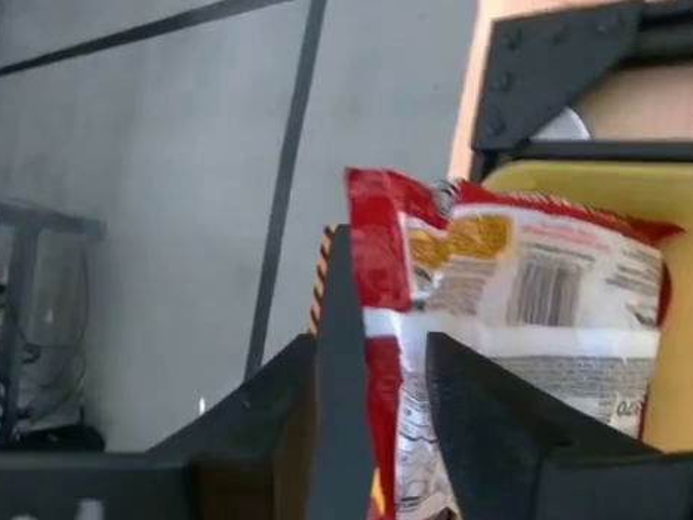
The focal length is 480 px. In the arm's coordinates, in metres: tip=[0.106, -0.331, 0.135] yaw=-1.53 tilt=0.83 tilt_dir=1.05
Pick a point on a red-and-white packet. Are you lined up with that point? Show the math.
Red-and-white packet: pixel (513, 311)
Going straight down, the gripper lands at: (417, 344)
Offset right in the picture ≈ 0.008 m
Offset up in the picture ≈ 0.008 m
Picture right, in the arm's axes = (cos(yaw), sin(yaw)) = (cos(-1.53), sin(-1.53)) = (0.041, -0.999)
Picture up, in the arm's axes = (-sin(yaw), cos(yaw)) = (0.999, 0.041)
Move = offset right × picture right + offset up × picture up = 0.008 × (0.041, -0.999) + 0.008 × (0.999, 0.041) = (0.008, -0.008) m
New position = tip + move = (0.106, -0.331) + (0.008, -0.008) = (0.114, -0.339) m
Distance to move = √(0.008² + (-0.008)²) = 0.011 m
Lined up (within 0.02 m)? 0.011 < 0.02, so yes
